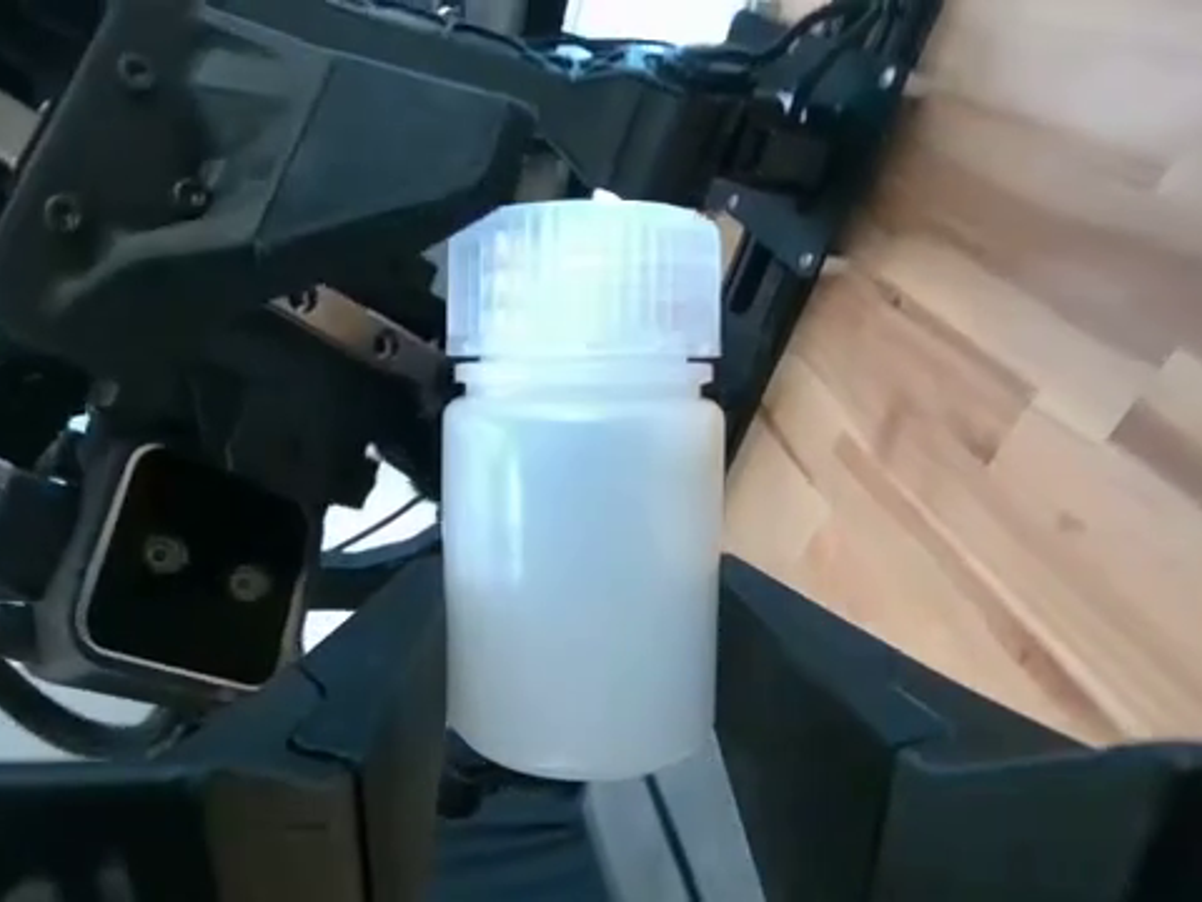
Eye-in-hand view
**What's the grasp width for the white ribbed cap? Reply in plain English.**
That'd be about 1.7 centimetres.

**Find the depth of the white ribbed cap. Reply in plain English.**
About 8.9 centimetres from the camera.

